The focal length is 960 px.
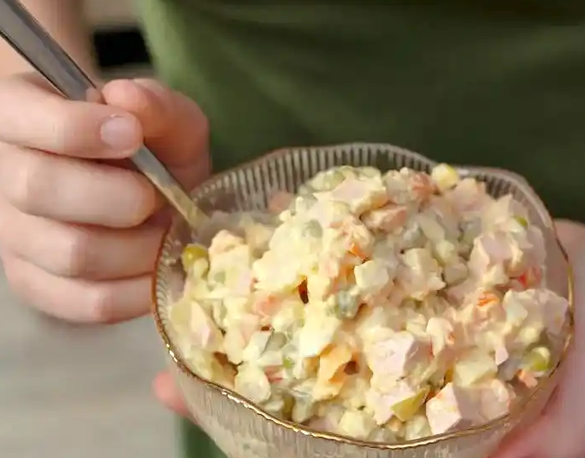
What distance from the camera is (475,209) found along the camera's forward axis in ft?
1.73

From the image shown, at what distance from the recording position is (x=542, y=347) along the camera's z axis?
462 millimetres

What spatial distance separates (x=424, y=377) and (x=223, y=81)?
29 cm

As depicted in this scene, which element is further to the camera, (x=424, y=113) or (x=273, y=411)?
(x=424, y=113)

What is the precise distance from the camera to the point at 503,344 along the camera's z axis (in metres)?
0.45

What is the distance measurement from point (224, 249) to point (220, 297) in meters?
0.03

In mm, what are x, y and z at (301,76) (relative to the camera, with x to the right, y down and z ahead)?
(6, -100, 631)

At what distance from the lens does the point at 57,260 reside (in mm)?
536

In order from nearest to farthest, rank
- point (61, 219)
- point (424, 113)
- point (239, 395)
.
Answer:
point (239, 395)
point (61, 219)
point (424, 113)

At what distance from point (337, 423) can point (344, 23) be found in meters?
0.27

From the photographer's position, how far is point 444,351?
0.44m

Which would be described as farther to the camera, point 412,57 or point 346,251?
point 412,57

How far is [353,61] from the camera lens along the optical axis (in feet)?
2.04

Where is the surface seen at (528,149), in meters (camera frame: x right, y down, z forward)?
(0.15, -0.05, 0.62)

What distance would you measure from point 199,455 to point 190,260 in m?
0.26

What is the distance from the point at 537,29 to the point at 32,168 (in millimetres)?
305

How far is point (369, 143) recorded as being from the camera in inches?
23.6

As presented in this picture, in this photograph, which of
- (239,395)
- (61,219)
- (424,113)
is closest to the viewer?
(239,395)

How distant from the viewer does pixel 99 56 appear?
1159mm

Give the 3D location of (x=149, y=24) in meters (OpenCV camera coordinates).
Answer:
(-0.10, -0.15, 0.69)

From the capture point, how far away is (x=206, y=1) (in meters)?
0.61

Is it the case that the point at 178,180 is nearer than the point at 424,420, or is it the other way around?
the point at 424,420

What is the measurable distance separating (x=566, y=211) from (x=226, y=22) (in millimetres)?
259
